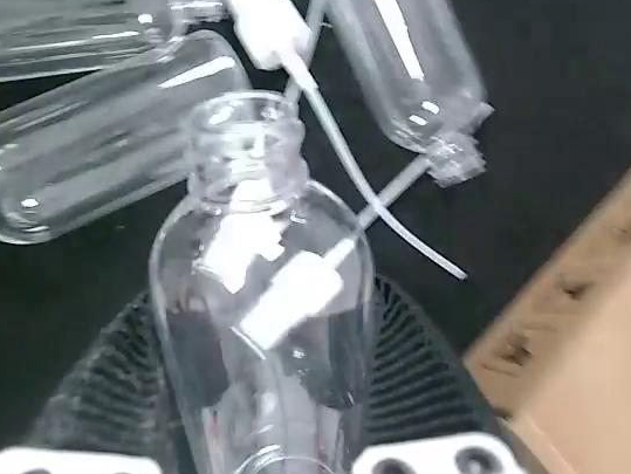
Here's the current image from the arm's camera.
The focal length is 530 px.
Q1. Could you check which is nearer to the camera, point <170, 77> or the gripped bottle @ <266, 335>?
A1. the gripped bottle @ <266, 335>

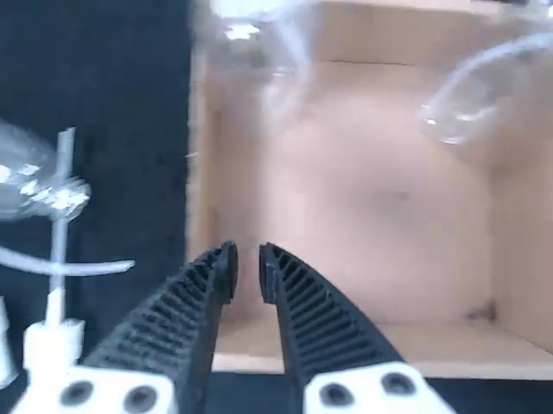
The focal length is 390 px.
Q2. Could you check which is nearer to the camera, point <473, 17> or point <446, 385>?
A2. point <473, 17>

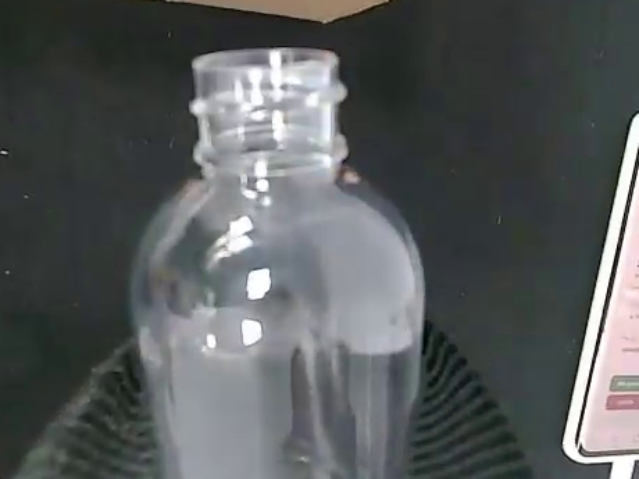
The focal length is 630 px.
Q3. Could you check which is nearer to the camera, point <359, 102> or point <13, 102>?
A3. point <13, 102>

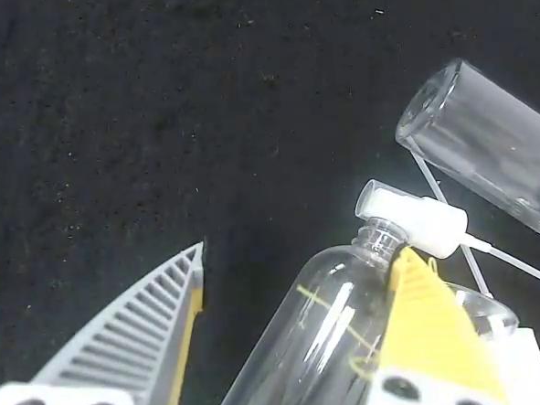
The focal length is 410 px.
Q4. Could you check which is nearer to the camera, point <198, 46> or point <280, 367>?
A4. point <280, 367>

